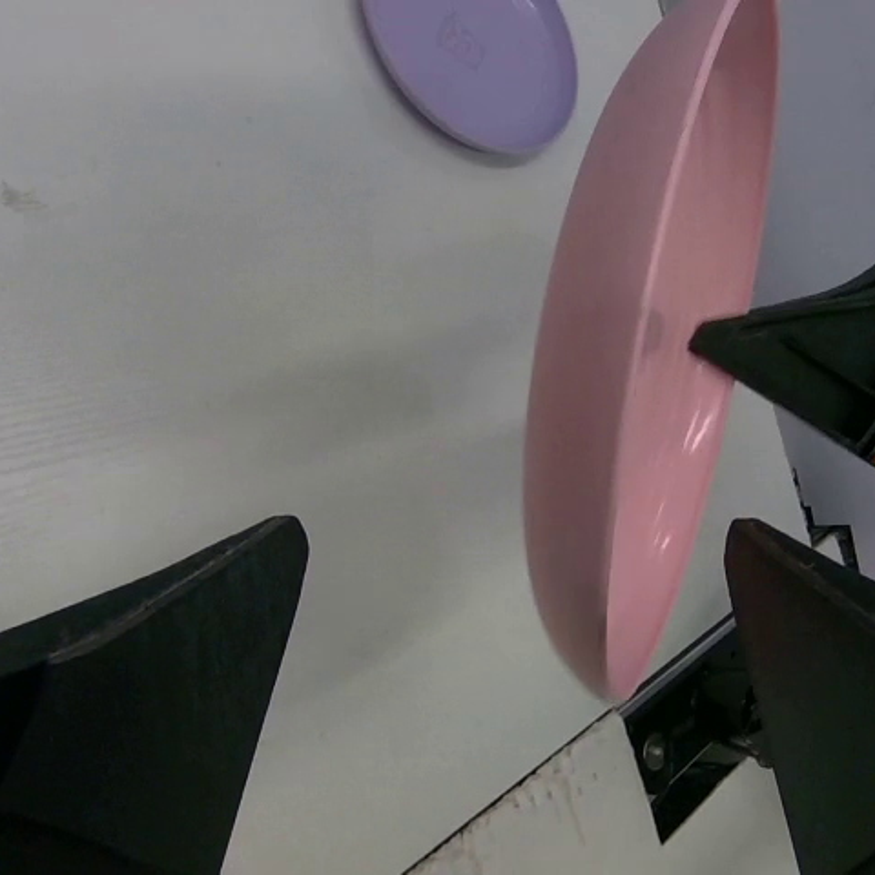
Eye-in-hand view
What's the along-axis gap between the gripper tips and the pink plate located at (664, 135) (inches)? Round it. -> About 2 inches.
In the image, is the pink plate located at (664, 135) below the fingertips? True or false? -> False.
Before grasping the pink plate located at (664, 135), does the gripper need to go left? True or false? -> False.
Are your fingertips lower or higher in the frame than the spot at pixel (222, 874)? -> Higher.
